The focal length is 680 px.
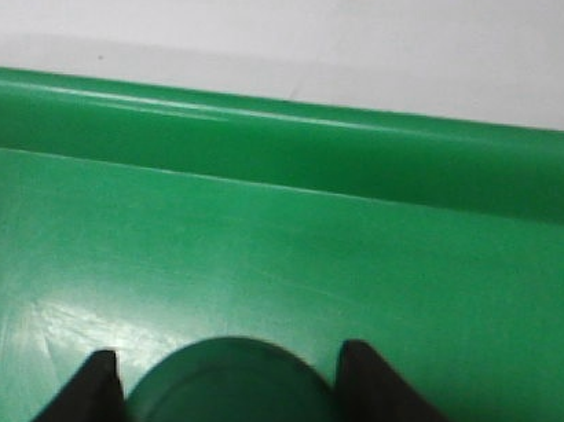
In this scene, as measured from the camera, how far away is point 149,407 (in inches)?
3.93

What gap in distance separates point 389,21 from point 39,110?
0.399 ft

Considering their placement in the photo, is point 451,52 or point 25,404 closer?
point 25,404

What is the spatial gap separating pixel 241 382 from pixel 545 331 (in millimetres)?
137

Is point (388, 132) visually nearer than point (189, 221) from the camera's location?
Yes

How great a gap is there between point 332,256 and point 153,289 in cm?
5.9

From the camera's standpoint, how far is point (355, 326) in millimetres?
212

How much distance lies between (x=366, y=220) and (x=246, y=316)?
0.161 ft

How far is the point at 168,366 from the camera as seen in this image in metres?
0.105

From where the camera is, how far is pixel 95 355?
0.358ft

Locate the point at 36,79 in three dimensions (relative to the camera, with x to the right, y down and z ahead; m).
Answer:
(-0.077, -0.042, 0.209)

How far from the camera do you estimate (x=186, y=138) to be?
211 millimetres

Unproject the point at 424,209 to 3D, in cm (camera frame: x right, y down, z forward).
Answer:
(4.5, 0.0, 22.0)

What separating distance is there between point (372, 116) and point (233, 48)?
63 mm

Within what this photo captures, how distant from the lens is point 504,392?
0.678 ft

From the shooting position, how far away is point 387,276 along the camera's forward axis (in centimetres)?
21.6

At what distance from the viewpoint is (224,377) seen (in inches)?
4.07

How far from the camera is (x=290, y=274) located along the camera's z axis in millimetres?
217

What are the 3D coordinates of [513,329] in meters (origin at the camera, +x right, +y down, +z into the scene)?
(0.069, 0.036, 0.211)

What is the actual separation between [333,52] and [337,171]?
47mm
